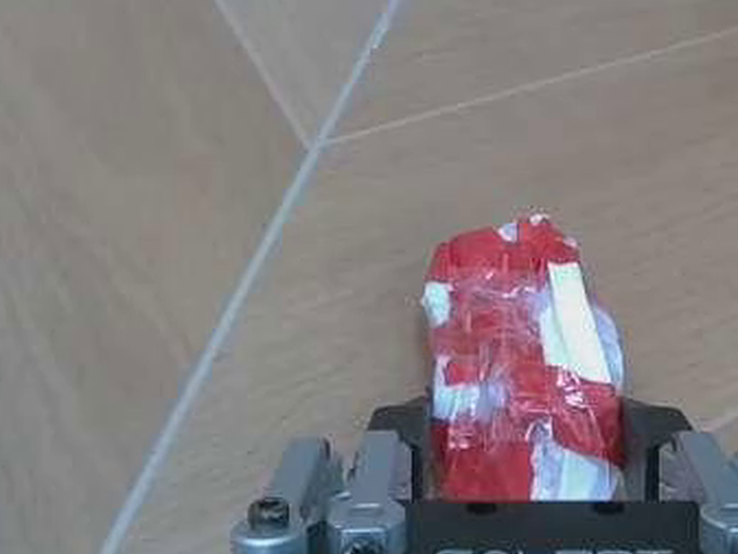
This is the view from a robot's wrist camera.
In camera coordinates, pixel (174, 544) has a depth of 22 cm.
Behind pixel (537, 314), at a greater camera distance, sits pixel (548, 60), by 12 cm.
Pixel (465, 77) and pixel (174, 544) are 19 cm apart.
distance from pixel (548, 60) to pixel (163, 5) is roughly 15 cm
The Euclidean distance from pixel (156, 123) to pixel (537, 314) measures 15 cm.
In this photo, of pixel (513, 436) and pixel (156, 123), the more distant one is pixel (156, 123).
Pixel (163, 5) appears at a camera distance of 32 cm.
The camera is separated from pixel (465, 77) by 32 cm.
